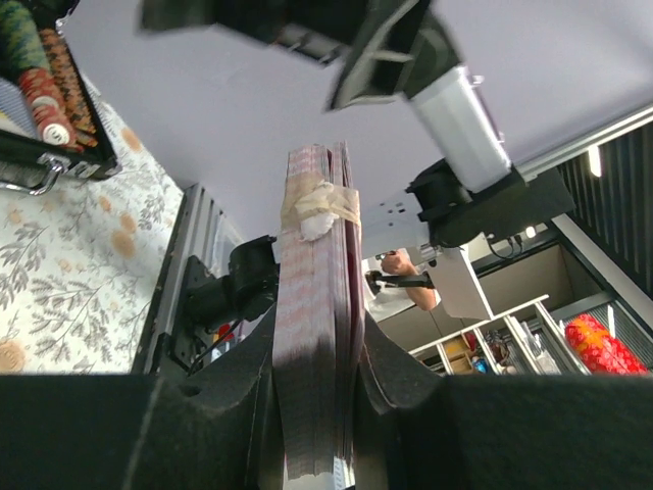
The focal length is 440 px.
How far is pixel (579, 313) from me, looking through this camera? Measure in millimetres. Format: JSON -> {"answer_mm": 4142}
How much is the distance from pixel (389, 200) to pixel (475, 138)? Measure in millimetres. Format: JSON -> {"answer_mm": 146}
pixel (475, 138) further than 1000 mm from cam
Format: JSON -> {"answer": false}
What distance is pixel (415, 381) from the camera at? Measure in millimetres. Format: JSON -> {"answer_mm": 80}
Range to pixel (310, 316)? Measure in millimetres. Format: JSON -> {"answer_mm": 96}
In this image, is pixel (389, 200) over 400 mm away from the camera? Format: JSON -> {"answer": true}
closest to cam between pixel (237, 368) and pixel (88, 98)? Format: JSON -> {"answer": "pixel (237, 368)"}
